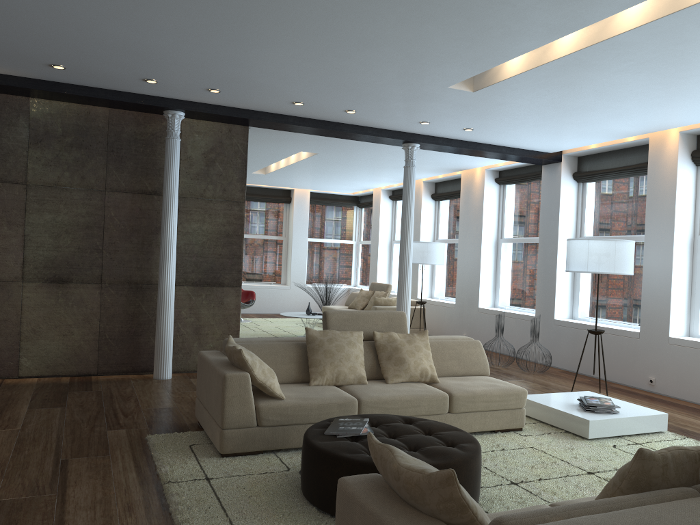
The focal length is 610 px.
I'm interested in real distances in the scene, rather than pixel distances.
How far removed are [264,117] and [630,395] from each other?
517 centimetres

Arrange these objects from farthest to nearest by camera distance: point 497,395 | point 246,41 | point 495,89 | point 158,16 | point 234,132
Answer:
point 234,132
point 495,89
point 497,395
point 246,41
point 158,16

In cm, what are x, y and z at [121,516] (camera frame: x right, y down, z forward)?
(-119, 132, 315)

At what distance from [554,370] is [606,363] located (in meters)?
0.79

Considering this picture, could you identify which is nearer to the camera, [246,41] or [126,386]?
[246,41]

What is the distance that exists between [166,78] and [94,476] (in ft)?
11.9

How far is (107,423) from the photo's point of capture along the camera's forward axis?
4.81 m

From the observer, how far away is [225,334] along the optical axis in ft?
23.3

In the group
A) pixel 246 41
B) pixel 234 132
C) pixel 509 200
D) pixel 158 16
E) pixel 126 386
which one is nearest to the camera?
pixel 158 16

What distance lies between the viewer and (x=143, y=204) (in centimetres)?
671

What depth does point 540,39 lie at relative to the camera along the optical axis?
4265mm

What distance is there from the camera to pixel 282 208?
14788 millimetres

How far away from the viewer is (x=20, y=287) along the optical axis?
6244 millimetres

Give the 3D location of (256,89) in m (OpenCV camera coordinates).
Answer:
(-0.92, -1.68, 5.91)

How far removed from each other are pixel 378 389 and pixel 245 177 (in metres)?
3.50

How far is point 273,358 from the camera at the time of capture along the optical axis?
188 inches

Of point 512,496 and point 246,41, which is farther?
point 246,41

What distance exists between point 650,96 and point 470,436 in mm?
3759

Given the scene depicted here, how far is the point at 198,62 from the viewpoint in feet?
16.9

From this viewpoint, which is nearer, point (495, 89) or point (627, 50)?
point (627, 50)

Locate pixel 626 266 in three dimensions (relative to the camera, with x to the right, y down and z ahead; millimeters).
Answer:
(2916, 40, 6393)

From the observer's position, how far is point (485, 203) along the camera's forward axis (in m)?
10.2

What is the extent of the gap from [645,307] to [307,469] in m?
5.36
